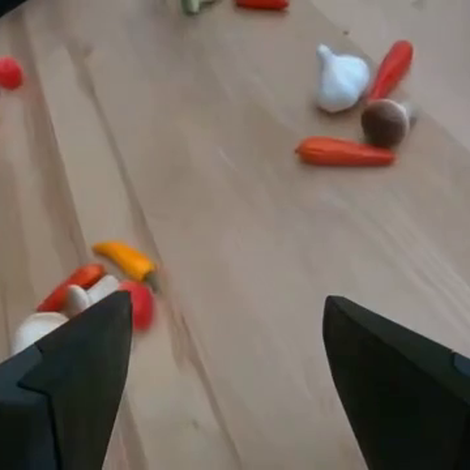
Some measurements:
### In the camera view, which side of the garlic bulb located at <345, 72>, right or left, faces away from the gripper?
right

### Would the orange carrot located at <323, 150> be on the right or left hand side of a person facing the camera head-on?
left

